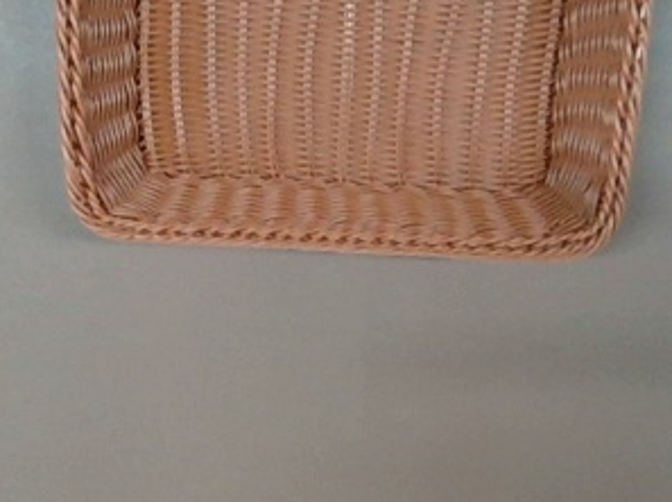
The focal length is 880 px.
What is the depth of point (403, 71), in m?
0.573
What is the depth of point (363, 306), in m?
0.621
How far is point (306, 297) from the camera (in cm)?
61.9
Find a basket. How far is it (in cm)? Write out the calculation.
Position in the image: (354, 30)
Opposite edges: (60, 14), (646, 44)
Apparent span = √((646 − 60)² + (44 − 14)²) = 587 px
Real span ≈ 34.1 cm
Depth = focal length × real span ÷ apparent span = 880 × 34.1 ÷ 587 = 51.1 cm
